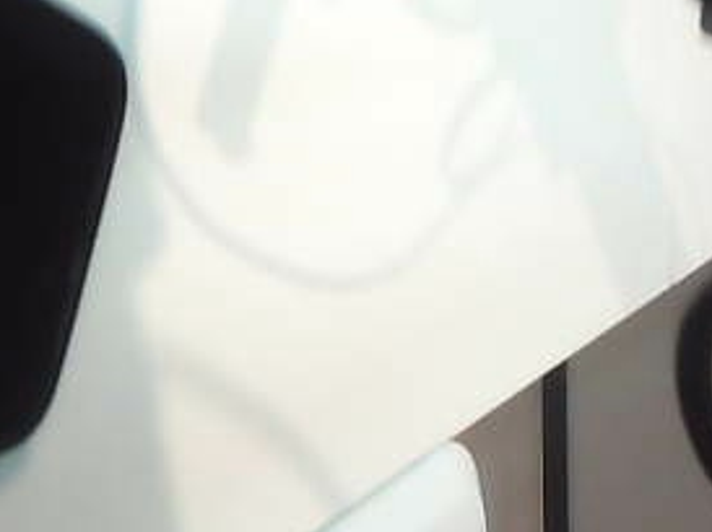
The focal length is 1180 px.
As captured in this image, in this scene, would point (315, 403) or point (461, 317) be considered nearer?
point (315, 403)

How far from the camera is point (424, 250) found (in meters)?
0.360

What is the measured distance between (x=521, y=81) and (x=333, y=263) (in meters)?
0.132

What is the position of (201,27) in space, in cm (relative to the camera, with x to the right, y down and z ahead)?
(-3.4, -5.3, 25.7)

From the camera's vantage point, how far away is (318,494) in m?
0.319

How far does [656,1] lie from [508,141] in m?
0.168

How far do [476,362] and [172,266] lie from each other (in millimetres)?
166

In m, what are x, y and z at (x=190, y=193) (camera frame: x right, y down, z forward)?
(-0.037, -0.016, 0.260)

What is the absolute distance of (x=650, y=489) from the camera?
2.141m

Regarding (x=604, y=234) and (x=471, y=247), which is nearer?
(x=471, y=247)

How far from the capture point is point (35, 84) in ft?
0.654

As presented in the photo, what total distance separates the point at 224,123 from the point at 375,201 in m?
0.075

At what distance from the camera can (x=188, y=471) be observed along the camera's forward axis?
269 millimetres

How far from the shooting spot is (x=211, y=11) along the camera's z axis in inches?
10.24

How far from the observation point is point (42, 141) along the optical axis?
201 mm

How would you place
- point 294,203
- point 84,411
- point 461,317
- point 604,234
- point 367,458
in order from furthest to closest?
point 604,234 > point 461,317 > point 367,458 > point 294,203 > point 84,411

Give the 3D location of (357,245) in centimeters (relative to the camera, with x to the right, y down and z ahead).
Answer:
(0.0, -0.6, 32.5)

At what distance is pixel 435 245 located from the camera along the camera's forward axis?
0.366 meters

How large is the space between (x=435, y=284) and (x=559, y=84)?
11.7 centimetres

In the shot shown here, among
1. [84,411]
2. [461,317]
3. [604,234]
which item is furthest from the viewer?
[604,234]

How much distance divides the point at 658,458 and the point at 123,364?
1.992 m

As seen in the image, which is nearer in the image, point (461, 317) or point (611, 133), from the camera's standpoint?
point (461, 317)

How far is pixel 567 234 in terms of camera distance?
46.1 centimetres
